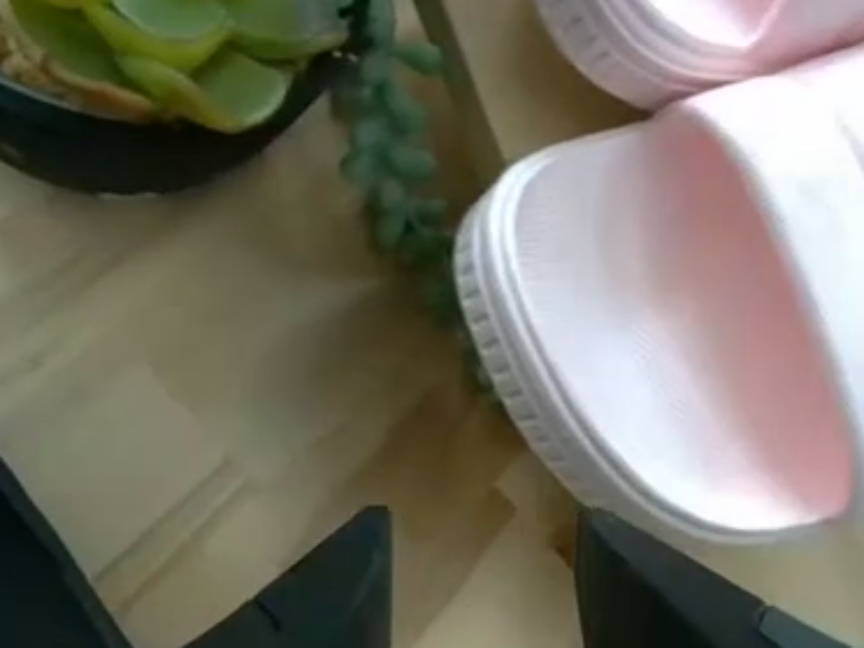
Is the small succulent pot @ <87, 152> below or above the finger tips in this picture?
Above
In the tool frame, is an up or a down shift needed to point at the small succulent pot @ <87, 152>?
Up
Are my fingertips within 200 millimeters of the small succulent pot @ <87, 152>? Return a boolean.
True
